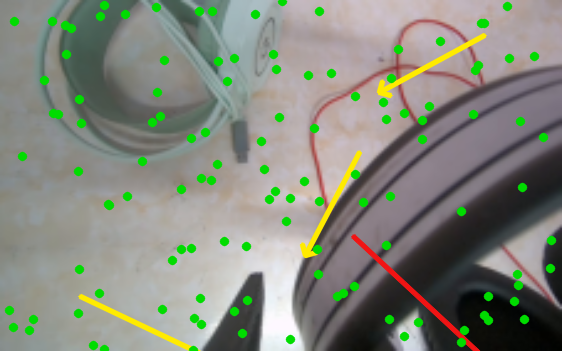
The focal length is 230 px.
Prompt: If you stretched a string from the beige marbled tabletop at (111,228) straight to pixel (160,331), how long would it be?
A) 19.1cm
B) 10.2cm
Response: B

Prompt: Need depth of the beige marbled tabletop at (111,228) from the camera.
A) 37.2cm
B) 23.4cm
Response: B

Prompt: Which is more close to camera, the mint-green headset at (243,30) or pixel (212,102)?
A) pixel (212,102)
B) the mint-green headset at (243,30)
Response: B

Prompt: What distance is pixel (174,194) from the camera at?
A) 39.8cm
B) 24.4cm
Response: B

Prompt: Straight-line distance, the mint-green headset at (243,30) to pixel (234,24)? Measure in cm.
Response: 0.8cm.

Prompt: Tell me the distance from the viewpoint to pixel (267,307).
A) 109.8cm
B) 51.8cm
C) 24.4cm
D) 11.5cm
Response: C

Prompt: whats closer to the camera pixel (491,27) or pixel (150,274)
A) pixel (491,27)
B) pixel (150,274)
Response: B

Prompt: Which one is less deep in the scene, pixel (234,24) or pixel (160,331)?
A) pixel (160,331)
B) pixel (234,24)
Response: B

